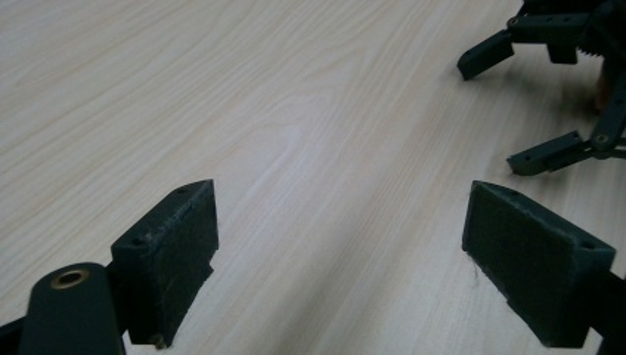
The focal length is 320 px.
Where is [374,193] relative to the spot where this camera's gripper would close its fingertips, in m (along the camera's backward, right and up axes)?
(-0.095, 0.030, -0.004)

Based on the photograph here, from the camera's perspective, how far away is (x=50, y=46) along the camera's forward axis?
0.25 metres

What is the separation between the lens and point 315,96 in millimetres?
249

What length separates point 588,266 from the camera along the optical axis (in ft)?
0.20

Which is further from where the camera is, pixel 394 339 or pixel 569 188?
pixel 569 188

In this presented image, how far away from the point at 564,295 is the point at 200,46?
0.932 ft

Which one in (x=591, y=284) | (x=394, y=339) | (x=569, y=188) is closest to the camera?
(x=591, y=284)

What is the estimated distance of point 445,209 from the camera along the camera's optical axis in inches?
8.12

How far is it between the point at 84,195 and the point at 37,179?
0.107 feet

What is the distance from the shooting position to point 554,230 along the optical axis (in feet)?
0.22

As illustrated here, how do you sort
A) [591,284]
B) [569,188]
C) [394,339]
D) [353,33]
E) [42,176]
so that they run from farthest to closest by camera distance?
[353,33]
[569,188]
[42,176]
[394,339]
[591,284]

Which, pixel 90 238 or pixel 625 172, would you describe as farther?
pixel 625 172

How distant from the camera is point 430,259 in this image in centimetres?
18.6

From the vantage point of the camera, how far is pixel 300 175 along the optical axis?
0.21m

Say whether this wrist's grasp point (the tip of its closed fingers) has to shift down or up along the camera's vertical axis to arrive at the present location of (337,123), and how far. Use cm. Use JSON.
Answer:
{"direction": "up", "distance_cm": 4.6}

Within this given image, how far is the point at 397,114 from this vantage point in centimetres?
24.9

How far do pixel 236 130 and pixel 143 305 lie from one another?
6.69 inches

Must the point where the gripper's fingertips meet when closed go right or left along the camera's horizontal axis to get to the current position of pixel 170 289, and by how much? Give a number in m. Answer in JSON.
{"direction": "left", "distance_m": 0.041}

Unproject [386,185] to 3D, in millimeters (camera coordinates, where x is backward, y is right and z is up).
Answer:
(-212, 49, -6)

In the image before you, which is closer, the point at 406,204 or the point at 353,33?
the point at 406,204

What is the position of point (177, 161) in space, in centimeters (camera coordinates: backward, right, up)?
(-20.6, -8.6, 1.0)

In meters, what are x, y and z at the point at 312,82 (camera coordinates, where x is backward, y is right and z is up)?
(-0.258, 0.001, 0.076)

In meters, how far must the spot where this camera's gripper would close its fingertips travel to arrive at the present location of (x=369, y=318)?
0.09

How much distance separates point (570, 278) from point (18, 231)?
0.784 ft

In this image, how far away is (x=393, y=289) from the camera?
0.17 meters

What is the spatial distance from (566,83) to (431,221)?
0.686ft

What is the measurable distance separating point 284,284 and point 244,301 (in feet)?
0.07
